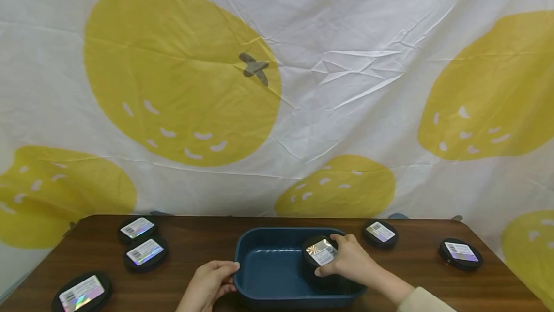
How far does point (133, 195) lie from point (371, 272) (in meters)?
0.52

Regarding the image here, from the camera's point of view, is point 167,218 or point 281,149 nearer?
point 281,149

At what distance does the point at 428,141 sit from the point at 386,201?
0.640 feet

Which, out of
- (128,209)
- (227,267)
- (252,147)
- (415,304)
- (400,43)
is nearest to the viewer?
(415,304)

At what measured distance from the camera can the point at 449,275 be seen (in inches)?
20.68

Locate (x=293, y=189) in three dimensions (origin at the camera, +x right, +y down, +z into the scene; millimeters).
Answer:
(37, 85, 570)

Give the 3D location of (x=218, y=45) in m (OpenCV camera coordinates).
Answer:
(-0.086, -0.180, 0.366)

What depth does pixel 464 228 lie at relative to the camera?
0.65 meters

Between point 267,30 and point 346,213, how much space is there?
1.684 feet

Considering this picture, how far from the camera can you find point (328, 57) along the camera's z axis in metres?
0.41

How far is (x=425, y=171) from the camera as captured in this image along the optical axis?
572 mm

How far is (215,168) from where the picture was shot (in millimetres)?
516

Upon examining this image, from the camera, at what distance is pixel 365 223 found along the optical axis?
2.058 feet

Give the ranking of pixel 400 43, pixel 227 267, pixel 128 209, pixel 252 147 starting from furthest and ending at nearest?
pixel 128 209 > pixel 252 147 > pixel 227 267 > pixel 400 43

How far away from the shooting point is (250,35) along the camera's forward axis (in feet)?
1.21

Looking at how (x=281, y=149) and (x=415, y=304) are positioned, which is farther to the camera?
(x=281, y=149)

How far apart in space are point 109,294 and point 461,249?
0.73m

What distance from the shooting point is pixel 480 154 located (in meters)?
0.56

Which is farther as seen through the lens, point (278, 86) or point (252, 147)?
point (252, 147)

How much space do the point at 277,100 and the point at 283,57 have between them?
0.08 metres

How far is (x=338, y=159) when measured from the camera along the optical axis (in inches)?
20.69

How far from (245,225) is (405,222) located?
16.72 inches

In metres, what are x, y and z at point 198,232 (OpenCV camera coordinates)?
(-0.191, 0.205, 0.613)
